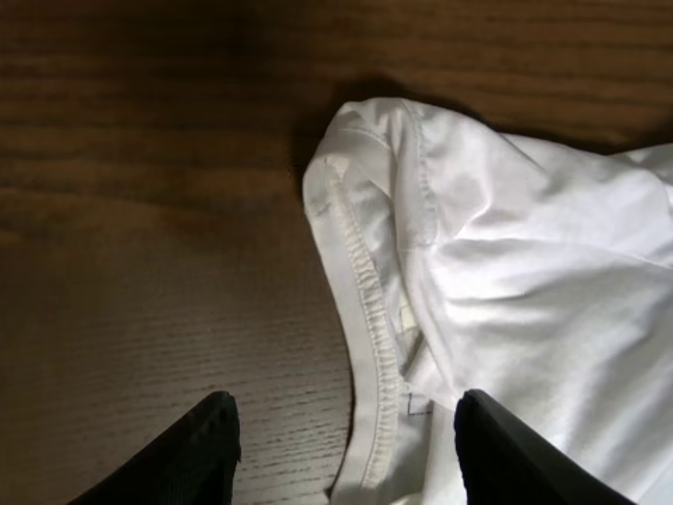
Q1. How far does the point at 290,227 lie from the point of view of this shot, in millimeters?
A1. 206

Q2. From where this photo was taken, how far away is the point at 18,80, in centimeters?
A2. 18.1

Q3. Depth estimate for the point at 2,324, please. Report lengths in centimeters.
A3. 18.7

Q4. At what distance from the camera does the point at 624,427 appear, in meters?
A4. 0.194

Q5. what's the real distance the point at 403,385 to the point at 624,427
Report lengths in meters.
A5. 0.098

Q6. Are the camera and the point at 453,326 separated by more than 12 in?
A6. no

